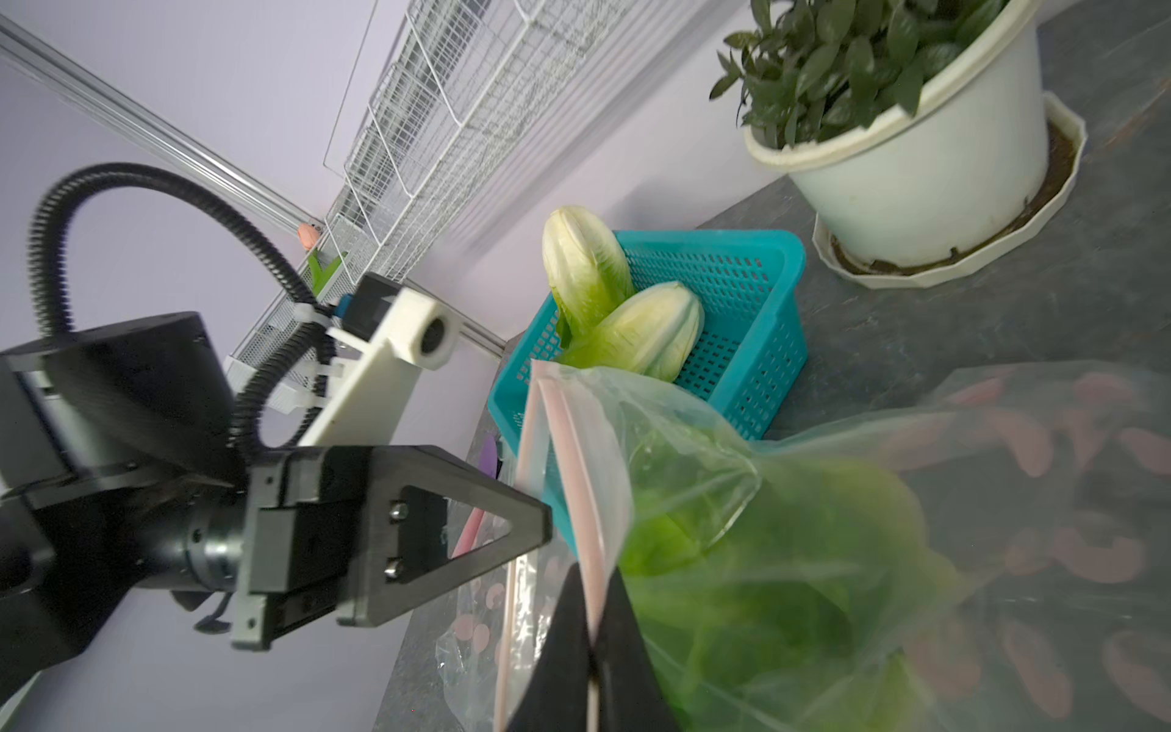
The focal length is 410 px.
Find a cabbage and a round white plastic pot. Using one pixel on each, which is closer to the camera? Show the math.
Cabbage: pixel (587, 268), depth ≈ 47.0 cm
Round white plastic pot: pixel (916, 186), depth ≈ 25.4 cm
Comparison: 25.4 < 47.0
Answer: round white plastic pot
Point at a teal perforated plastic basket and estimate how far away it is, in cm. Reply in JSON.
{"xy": [741, 270], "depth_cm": 34.6}
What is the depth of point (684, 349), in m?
0.412
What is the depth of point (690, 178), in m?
0.535
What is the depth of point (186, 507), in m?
0.165
